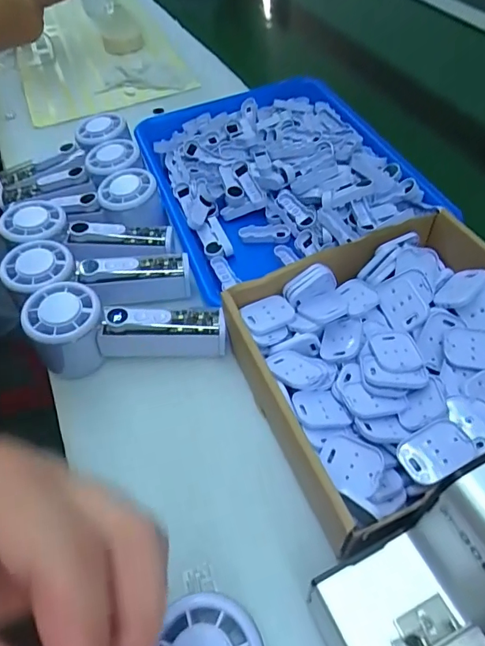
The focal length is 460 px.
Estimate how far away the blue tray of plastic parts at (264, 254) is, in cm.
51.0
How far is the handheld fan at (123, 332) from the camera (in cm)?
36.8
